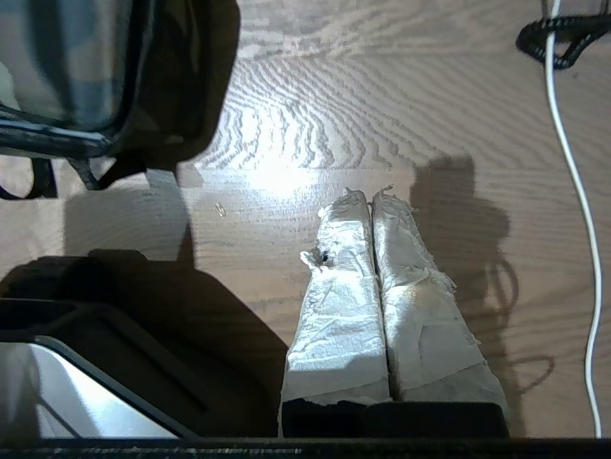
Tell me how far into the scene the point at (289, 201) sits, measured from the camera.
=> 21.1 in
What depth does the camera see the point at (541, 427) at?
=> 22.2 in
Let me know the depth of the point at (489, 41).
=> 18.7 in
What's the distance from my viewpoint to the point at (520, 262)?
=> 20.5 in
